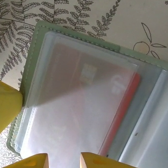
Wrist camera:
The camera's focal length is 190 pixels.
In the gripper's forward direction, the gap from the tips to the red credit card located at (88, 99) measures 0.032 metres.
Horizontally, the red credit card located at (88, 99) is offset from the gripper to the right.
